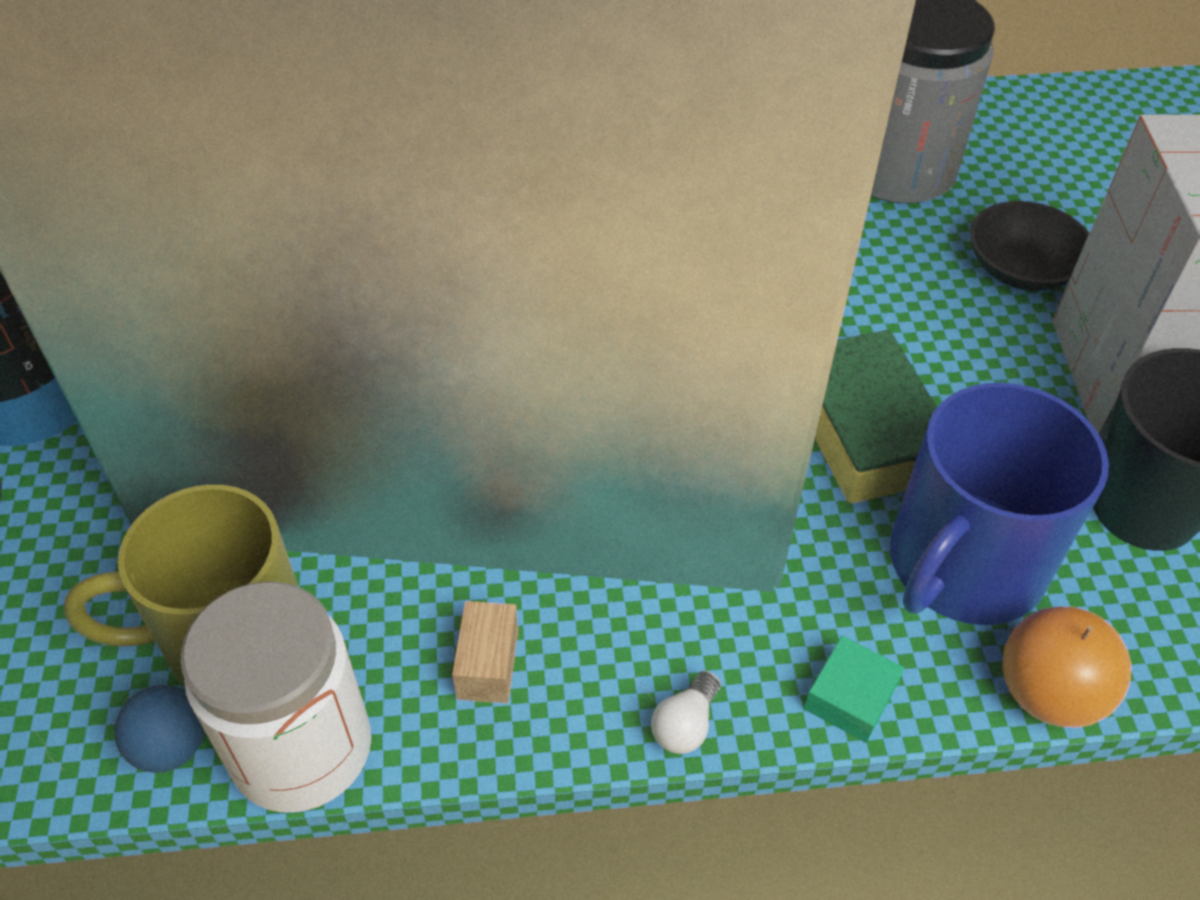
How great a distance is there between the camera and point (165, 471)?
646mm

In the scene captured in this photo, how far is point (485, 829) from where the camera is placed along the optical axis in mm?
1235

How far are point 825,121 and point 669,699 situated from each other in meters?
0.306

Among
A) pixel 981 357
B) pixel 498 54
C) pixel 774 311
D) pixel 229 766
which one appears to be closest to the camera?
pixel 498 54

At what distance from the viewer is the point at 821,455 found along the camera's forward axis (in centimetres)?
74.3

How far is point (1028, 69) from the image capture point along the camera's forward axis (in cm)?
209.2

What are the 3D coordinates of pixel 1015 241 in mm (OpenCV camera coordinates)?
(298, -150, 862)

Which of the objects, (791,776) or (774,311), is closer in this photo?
(774,311)

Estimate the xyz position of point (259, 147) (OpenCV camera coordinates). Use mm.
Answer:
(-133, -118, 470)

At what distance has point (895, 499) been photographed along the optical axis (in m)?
0.723

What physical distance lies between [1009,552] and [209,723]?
15.60 inches

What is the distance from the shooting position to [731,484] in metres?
0.607

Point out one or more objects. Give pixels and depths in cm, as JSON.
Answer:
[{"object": "ball", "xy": [158, 729], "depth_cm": 58.2}, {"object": "jar", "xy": [277, 695], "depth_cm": 51.8}]

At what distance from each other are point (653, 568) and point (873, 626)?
126mm

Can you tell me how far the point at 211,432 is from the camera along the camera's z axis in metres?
0.615

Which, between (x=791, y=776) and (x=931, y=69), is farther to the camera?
(x=931, y=69)

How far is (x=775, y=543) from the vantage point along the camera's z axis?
644 mm

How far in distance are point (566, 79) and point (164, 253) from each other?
202 millimetres
